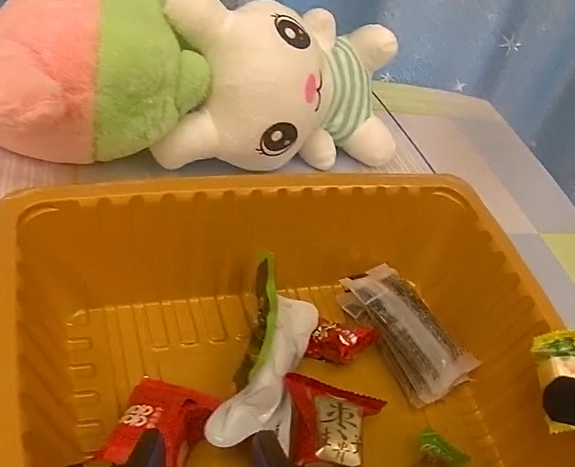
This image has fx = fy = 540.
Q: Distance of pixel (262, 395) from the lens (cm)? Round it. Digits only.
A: 23
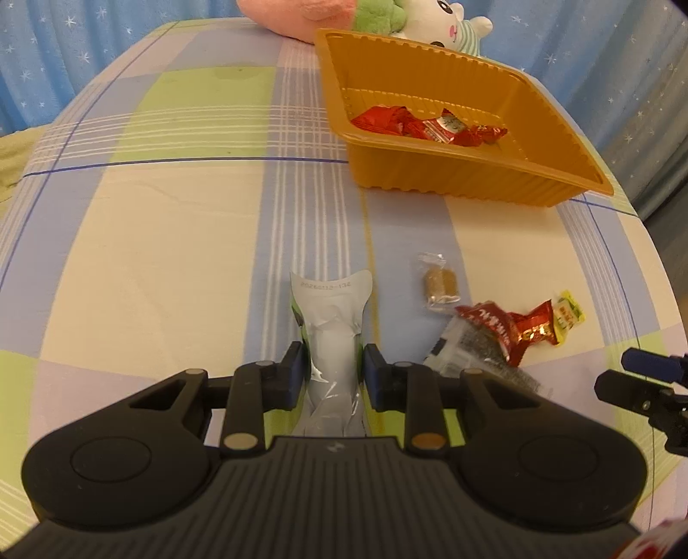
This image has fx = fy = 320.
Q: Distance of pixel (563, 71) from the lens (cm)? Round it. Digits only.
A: 57
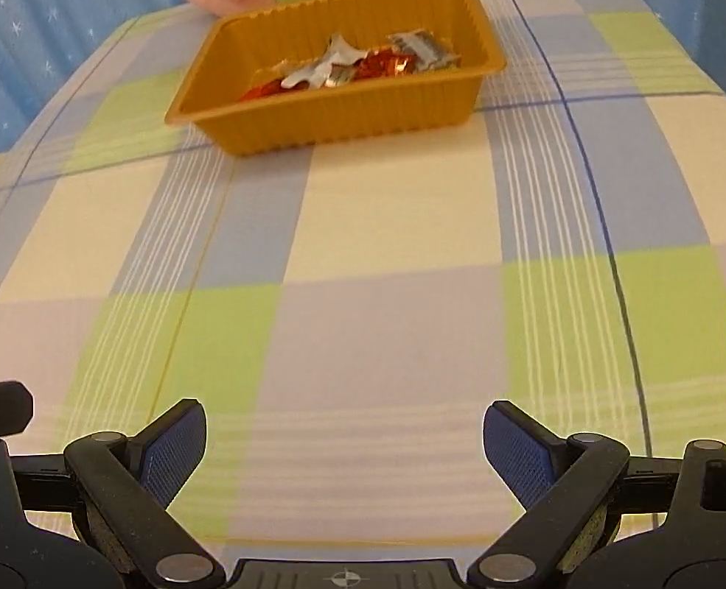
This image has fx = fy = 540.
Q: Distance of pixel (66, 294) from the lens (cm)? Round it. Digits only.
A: 42
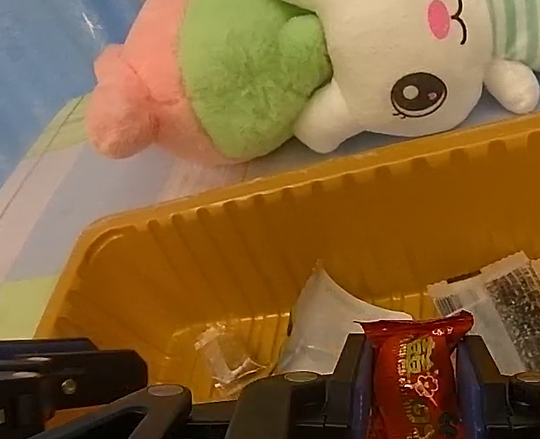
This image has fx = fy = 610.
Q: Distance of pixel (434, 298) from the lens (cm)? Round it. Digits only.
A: 24
